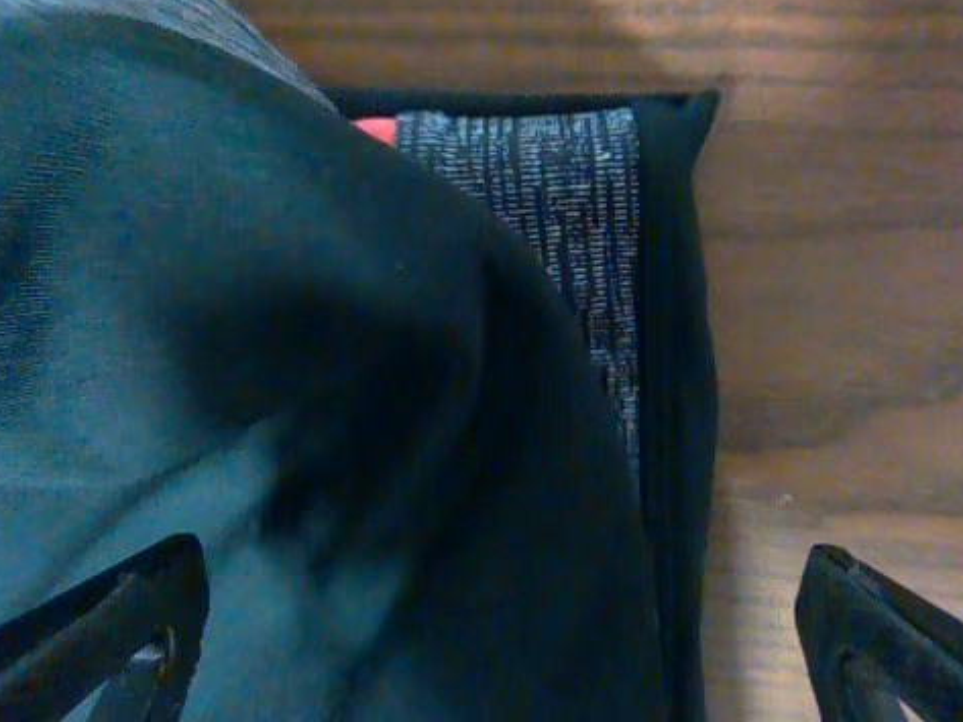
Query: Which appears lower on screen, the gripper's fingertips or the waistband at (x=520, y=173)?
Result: the gripper's fingertips
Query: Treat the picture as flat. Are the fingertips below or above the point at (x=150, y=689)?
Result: above
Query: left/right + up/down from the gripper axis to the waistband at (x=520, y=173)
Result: right by 0.3 cm, then up by 5.4 cm
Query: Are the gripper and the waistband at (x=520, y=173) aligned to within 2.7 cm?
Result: no
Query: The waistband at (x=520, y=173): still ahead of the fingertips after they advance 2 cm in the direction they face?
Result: yes
